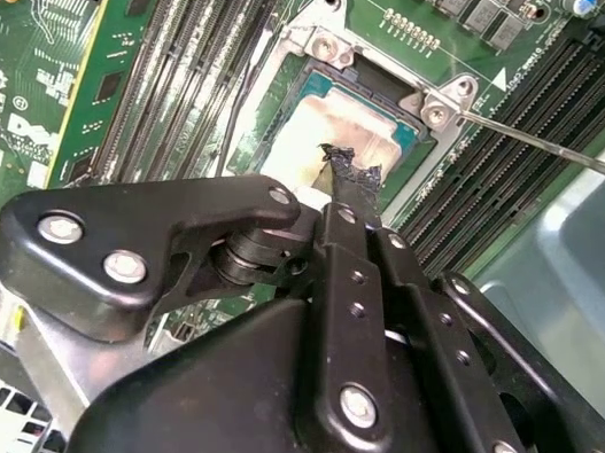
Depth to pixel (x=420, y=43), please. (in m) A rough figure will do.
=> The camera is 0.15m from pixel (x=420, y=43).
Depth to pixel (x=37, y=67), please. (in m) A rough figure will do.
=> The camera is 0.16m from pixel (x=37, y=67).
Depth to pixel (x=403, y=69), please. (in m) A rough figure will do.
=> The camera is 0.15m from pixel (x=403, y=69).
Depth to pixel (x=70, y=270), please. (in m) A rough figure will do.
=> The camera is 0.06m from pixel (x=70, y=270).
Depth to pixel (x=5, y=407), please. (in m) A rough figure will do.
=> The camera is 0.24m from pixel (x=5, y=407).
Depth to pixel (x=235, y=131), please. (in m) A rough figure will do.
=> The camera is 0.17m from pixel (x=235, y=131).
